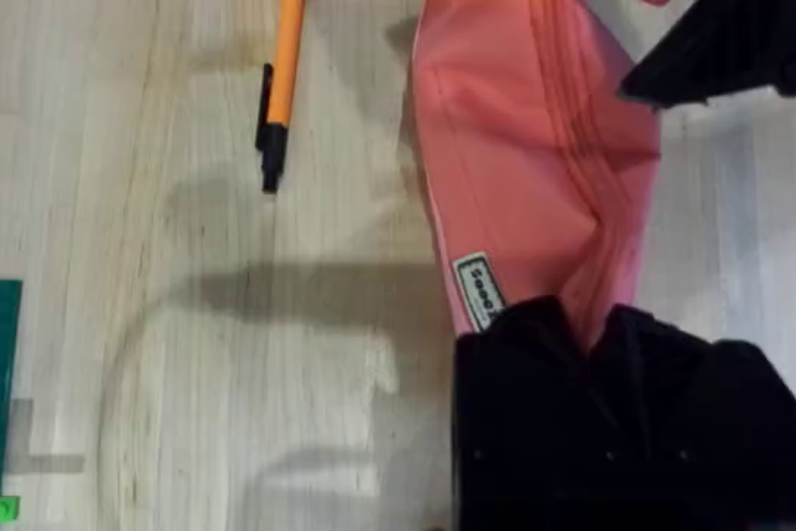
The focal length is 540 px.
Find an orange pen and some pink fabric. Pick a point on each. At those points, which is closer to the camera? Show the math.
Orange pen: pixel (274, 117), depth ≈ 25.5 cm
Pink fabric: pixel (540, 148), depth ≈ 22.0 cm
Depths: 22.0 < 25.5
Closer: pink fabric
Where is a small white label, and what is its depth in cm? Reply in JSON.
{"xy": [470, 267], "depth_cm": 22.5}
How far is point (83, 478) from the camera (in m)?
0.237
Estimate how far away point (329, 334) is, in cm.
25.5
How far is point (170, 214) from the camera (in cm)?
25.4
